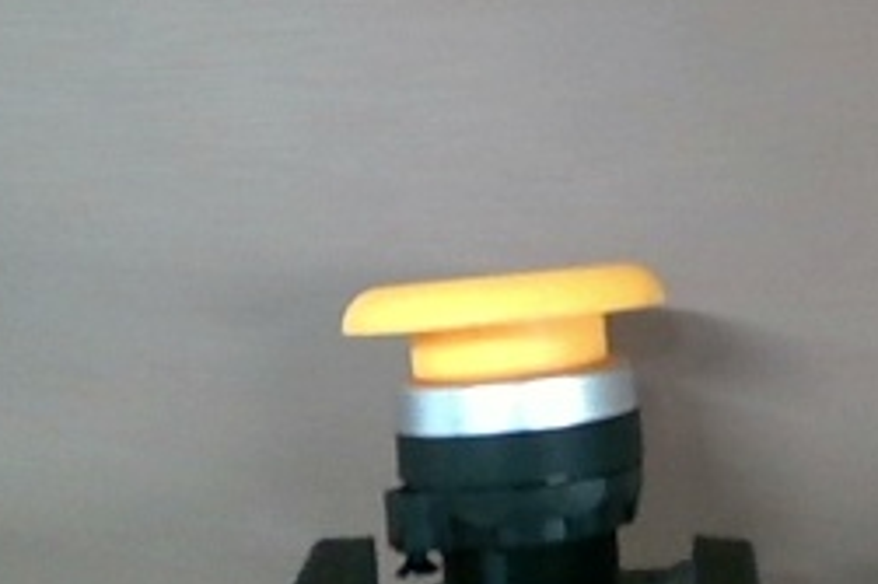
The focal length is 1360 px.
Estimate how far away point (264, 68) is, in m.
0.215
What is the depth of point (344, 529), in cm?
20.3
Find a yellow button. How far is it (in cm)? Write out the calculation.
Pixel: (484, 330)
Endpoints: (500, 277), (510, 378)
Size in pixels = √((510 - 500)² + (378 - 277)²) = 101 px
Actual size ≈ 1.2 cm
Distance = focal length · actual size / size in pixels = 1360 · 1.2 / 101 = 16.2 cm
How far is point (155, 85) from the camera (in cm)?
21.5
